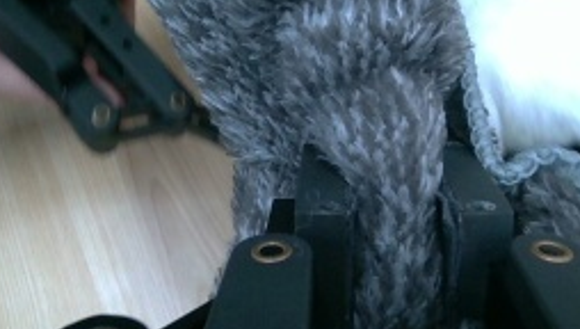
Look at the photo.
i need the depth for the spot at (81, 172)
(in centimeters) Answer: 27.1 cm.
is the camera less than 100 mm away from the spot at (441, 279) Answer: Yep.
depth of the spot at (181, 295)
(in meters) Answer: 0.235 m.
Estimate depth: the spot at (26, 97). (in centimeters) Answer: 18.5 cm.
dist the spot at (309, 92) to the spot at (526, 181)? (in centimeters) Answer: 4.5 cm.
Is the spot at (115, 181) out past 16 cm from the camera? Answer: Yep.
